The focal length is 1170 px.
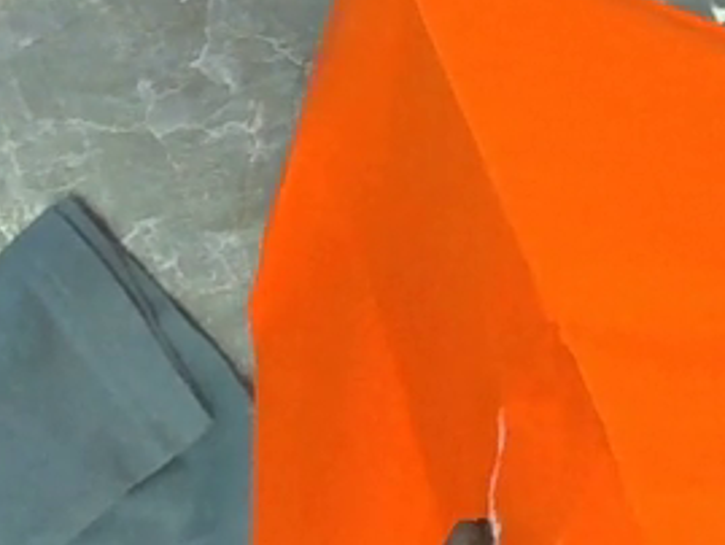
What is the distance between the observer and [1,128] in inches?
14.68

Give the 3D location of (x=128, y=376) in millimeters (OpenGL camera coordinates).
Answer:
(-71, -33, -371)

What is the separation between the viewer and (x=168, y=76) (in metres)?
0.38

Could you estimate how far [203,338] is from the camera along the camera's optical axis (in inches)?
14.95

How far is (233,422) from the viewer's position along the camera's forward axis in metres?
0.38

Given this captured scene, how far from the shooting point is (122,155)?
0.38 m

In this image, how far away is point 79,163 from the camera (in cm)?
37.6

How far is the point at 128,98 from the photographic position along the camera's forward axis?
1.236 ft

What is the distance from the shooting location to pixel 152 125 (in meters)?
0.38

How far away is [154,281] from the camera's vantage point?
380 mm
